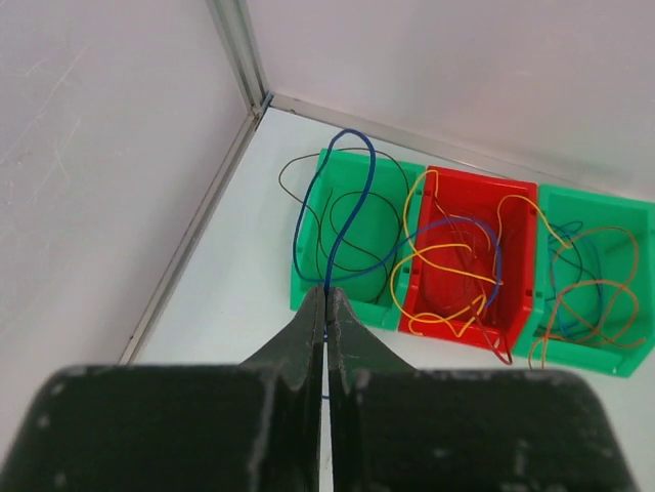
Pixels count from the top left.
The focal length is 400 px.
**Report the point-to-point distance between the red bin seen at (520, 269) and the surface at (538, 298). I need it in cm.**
3.6 cm

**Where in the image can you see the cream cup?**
Not found

